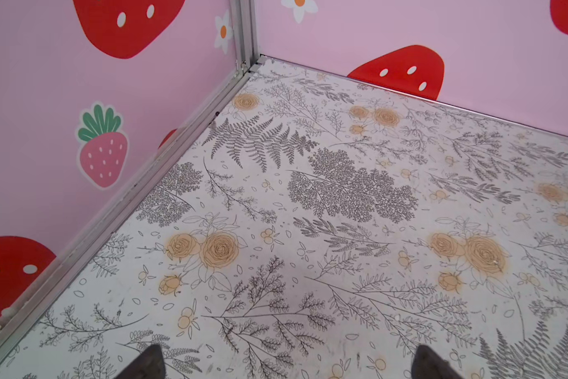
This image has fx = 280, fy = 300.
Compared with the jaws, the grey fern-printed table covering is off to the right.
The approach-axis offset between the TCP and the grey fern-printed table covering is 20 cm.
